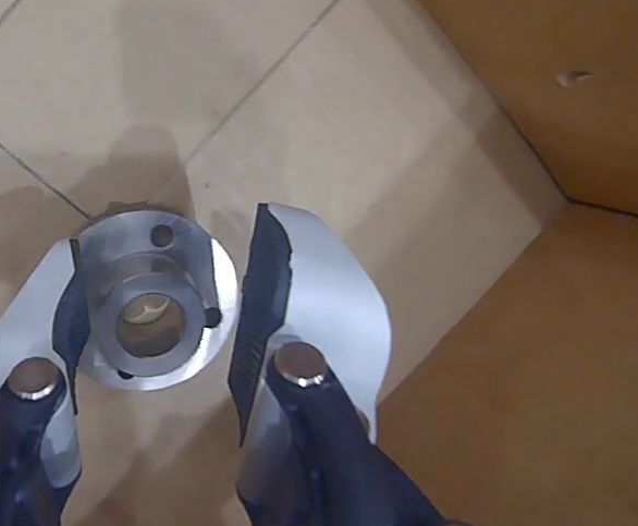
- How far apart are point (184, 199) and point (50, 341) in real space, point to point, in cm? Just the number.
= 7.0
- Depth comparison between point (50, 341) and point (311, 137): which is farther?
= point (311, 137)
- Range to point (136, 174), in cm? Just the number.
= 14.1
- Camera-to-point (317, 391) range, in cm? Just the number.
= 8.6
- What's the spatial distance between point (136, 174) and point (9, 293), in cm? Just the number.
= 5.1
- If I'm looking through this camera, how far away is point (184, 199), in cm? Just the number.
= 14.9
